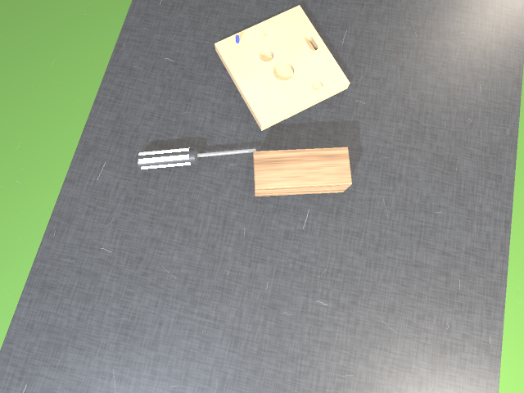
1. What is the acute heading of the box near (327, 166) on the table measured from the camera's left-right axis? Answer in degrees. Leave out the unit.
3
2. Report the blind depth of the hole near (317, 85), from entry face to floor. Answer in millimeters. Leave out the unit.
3
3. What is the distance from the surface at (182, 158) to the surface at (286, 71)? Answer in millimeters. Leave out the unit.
194
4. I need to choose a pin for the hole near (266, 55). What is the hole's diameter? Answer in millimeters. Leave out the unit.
20
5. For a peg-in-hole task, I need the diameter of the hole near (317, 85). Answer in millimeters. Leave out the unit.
15
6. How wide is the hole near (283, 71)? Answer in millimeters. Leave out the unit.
30
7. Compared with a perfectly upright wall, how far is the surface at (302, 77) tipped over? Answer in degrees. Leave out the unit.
90
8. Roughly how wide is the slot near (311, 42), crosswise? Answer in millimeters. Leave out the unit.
12
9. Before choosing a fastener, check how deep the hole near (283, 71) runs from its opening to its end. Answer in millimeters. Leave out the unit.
8
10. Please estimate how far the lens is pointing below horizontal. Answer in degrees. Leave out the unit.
78
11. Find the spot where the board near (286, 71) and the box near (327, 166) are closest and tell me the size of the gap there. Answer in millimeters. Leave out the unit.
46
